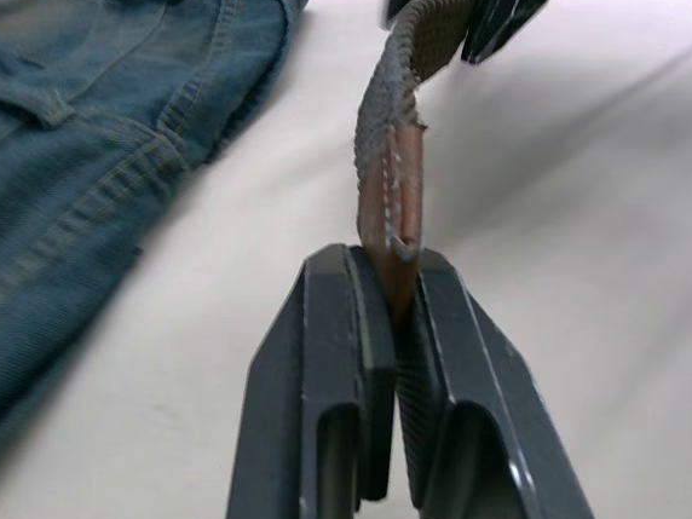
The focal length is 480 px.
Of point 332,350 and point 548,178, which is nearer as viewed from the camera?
point 332,350

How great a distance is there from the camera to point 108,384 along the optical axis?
15.8 cm

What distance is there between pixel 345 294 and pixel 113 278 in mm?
140

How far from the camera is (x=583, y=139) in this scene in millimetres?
259

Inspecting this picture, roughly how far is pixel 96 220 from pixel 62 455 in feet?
0.28

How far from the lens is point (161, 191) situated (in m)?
0.20

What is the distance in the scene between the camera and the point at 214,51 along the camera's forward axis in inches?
10.38

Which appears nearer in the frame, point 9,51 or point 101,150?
point 101,150

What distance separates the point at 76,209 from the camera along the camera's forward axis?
0.18 meters

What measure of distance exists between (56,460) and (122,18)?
263 millimetres

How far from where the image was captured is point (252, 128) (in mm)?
251

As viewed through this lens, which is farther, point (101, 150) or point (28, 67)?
point (28, 67)

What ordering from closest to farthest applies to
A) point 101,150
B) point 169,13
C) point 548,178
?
point 101,150 < point 548,178 < point 169,13

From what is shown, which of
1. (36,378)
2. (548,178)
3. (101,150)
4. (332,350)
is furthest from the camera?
(548,178)

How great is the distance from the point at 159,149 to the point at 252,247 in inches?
2.24

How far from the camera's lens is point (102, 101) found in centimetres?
22.1

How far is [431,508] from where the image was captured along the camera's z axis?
0.225ft

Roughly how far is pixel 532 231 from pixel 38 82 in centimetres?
25.0

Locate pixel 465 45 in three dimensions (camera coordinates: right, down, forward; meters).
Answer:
(0.042, -0.077, 0.167)

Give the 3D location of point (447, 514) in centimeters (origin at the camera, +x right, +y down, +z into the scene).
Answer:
(1.4, 3.6, 6.7)

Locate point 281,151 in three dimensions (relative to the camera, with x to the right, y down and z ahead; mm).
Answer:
(-34, -55, 240)

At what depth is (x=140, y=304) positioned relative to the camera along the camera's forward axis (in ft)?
0.59
